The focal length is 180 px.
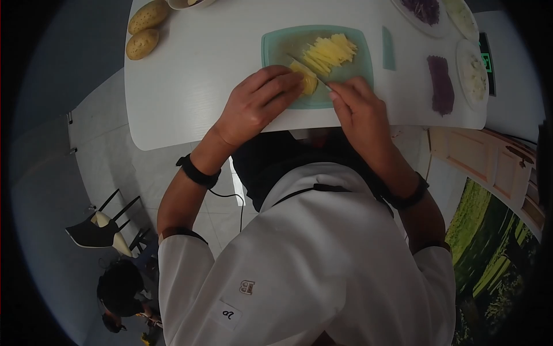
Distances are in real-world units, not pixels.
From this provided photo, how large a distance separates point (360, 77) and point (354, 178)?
0.205 metres

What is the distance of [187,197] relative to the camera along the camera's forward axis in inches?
10.77

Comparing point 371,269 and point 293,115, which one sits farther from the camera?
point 293,115

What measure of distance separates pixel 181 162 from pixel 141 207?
1.556m

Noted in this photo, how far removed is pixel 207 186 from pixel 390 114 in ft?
1.176

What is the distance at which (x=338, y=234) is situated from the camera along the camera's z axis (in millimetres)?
210

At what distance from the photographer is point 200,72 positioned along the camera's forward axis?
1.880 metres

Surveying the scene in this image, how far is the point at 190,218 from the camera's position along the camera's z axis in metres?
0.300

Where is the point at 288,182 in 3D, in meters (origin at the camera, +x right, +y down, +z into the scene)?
(0.016, 0.036, 0.377)

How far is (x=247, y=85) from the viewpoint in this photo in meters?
0.215

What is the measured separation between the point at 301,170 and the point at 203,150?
21.1 cm

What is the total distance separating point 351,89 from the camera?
22.5cm

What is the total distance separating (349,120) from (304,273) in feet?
0.678

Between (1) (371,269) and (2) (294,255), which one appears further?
(2) (294,255)

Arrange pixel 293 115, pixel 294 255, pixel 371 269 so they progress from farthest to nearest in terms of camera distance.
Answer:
pixel 293 115 → pixel 294 255 → pixel 371 269

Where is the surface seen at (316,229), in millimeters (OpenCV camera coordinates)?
(49, 88, 229)

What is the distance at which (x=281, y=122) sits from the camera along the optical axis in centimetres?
28.7

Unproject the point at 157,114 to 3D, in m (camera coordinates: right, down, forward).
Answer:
(-1.181, -0.484, 1.352)

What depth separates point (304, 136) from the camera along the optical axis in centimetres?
109.9

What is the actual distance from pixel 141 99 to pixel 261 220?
170.8 centimetres

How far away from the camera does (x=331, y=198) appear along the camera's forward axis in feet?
0.864

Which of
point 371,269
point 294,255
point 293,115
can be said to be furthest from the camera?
point 293,115
